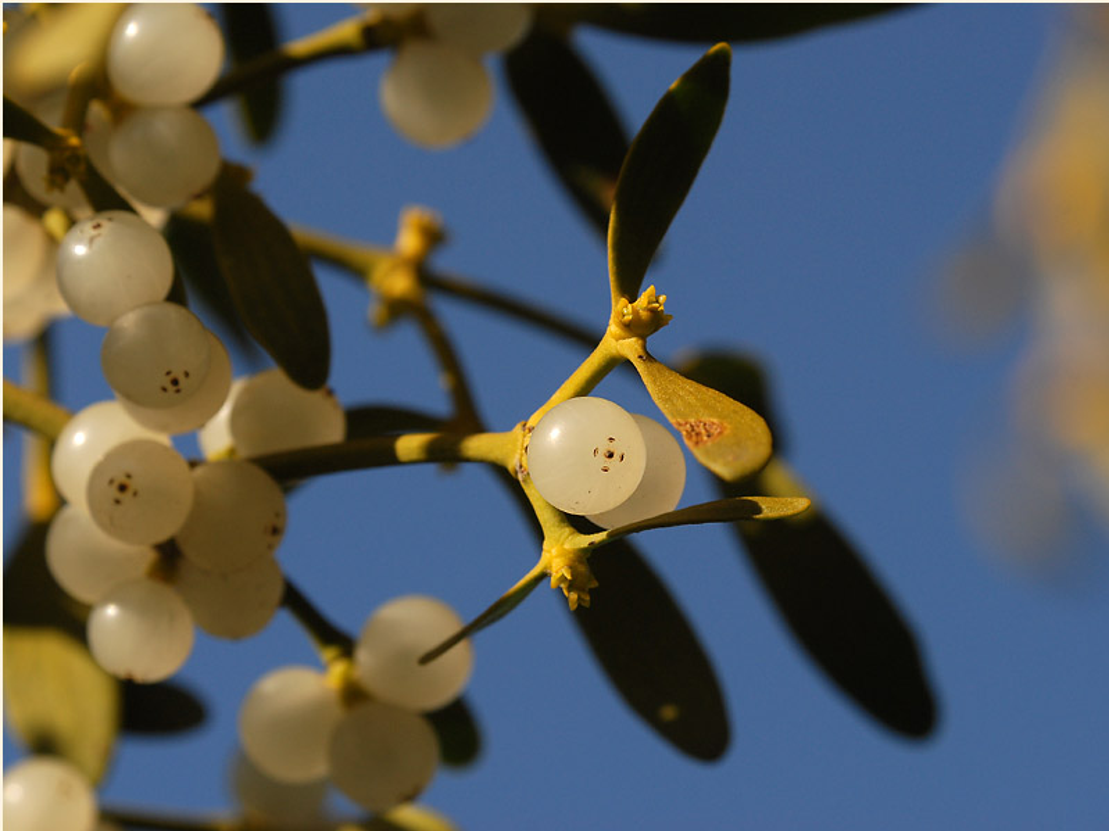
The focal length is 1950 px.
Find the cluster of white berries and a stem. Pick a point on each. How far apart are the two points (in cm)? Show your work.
Cluster of white berries: at (154, 473), depth ≈ 14.7 cm
Stem: at (392, 452), depth ≈ 14.0 cm
Difference across the image ≈ 1.9 cm
Depth difference = 14.7 - 14.0 = 0.7 cm
Total distance = sqrt(difference across the image^2 + depth difference^2) = sqrt(1.9^2 + 0.7^2) = 2.0 cm
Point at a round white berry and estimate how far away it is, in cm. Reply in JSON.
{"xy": [586, 455], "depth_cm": 12.9}
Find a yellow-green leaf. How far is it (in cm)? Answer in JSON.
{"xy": [664, 168], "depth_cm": 13.4}
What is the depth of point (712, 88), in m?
0.135
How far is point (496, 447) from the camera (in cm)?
13.7
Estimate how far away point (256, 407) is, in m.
0.157
